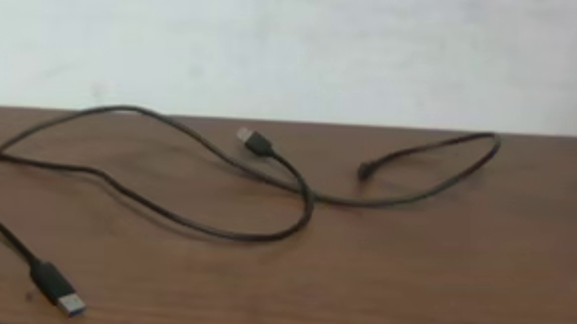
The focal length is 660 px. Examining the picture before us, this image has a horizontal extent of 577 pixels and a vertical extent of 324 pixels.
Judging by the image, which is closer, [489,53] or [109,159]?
[109,159]

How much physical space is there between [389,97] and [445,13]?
3.39 inches

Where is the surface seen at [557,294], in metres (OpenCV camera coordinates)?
(0.168, 0.085, 0.443)

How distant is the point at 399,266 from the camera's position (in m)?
0.45

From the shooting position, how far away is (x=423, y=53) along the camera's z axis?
62.8 cm

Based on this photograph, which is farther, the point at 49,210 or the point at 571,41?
the point at 571,41

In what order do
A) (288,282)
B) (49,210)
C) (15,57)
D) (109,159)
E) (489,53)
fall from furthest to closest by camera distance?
1. (489,53)
2. (15,57)
3. (109,159)
4. (49,210)
5. (288,282)

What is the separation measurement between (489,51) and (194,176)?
0.30 m

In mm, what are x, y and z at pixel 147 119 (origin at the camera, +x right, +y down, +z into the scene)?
(-131, -39, 597)

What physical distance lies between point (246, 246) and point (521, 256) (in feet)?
0.63

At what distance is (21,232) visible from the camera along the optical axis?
0.41 metres

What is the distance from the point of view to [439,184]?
56.2 cm

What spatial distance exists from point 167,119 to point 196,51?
0.07 meters

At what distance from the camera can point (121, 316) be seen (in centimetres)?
35.4

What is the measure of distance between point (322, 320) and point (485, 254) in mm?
151

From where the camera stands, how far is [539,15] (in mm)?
630

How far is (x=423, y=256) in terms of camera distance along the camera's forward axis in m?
0.46

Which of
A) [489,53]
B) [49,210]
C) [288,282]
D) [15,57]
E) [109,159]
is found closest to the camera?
[288,282]

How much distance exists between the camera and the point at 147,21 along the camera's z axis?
575mm

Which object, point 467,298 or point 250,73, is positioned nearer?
point 467,298

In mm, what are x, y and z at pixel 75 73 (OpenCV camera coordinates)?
(-196, -82, 585)

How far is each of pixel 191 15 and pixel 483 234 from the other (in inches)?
11.80

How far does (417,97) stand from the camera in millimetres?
646
